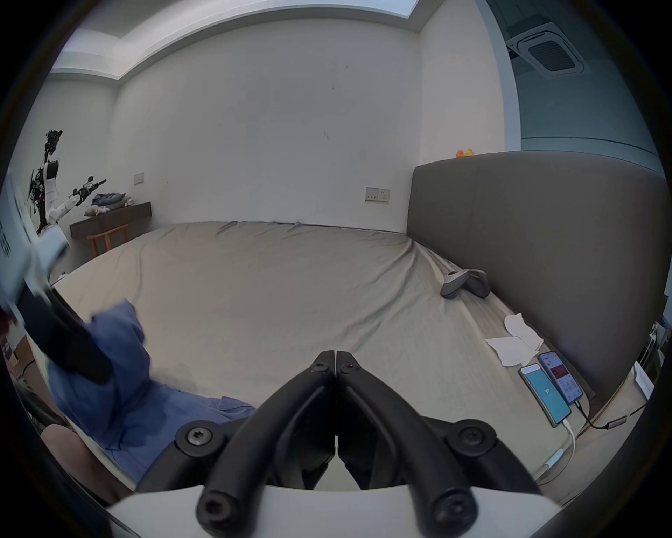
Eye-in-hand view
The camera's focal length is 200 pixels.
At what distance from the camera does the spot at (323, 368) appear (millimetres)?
~87 mm.
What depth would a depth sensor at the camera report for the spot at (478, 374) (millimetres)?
~267 mm.
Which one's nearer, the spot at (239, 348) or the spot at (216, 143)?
The spot at (239, 348).
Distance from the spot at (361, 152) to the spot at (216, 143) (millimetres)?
~1080 mm.
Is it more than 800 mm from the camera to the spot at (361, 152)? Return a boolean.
True
